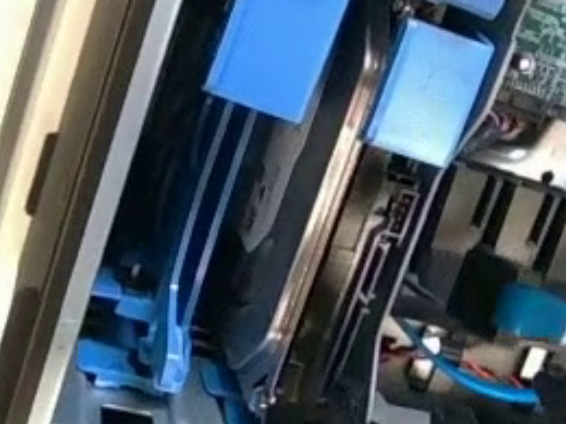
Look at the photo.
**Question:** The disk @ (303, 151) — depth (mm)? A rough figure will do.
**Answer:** 190

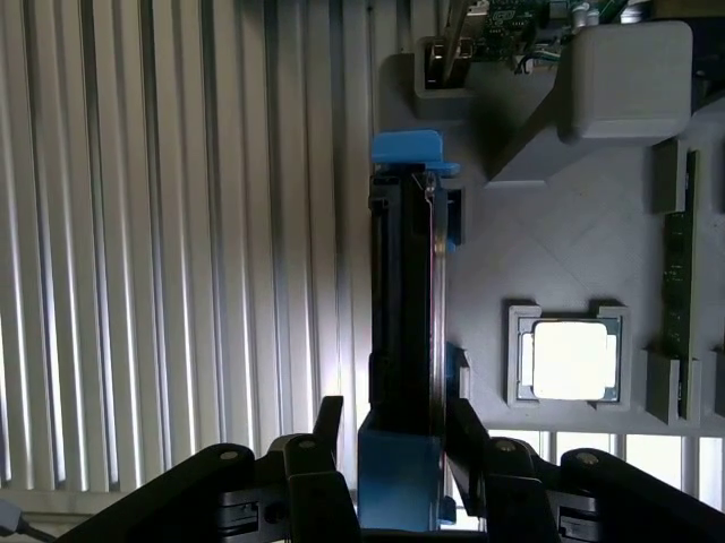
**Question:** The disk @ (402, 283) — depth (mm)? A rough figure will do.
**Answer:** 134

